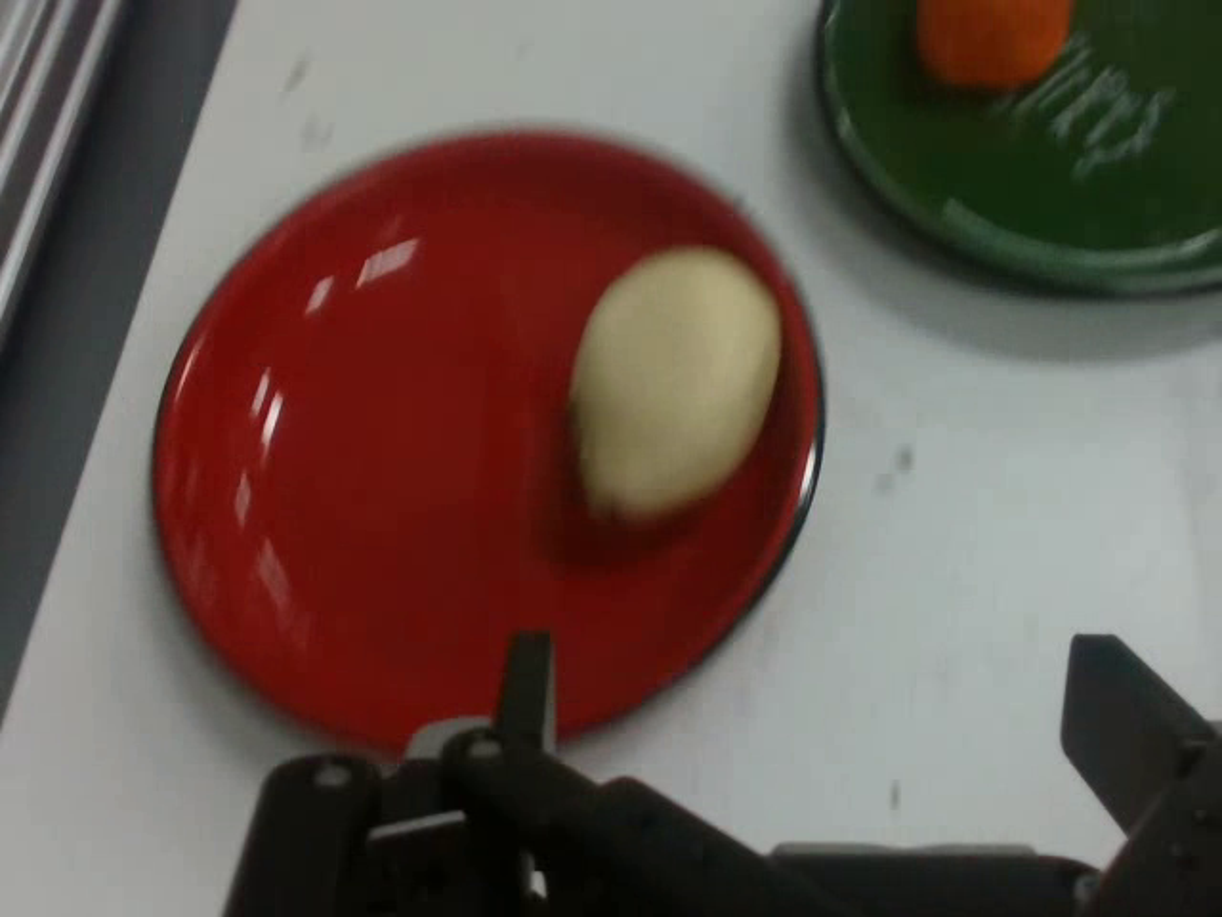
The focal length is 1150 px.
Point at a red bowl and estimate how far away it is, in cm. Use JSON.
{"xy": [363, 440], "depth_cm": 45.0}
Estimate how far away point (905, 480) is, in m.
0.419
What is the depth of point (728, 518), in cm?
41.0
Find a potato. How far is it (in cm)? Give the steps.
Pixel: (674, 381)
Edge pixels: (638, 522), (707, 246)
Size in the image = sqrt((707 - 638)**2 + (522 - 246)**2) = 284 px
True size ~ 10.0 cm
Distance = focal length * true size / size in the image = 1150 * 10.0 / 284 = 40.5 cm
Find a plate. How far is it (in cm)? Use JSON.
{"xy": [1068, 180], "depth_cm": 45.7}
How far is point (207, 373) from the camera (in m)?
0.446
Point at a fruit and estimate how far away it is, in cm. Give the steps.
Pixel: (990, 33)
Edge pixels: (917, 45), (1062, 45)
Size in the image = 1062 - 917 = 145 px
True size ~ 5.7 cm
Distance = focal length * true size / size in the image = 1150 * 5.7 / 145 = 45.2 cm
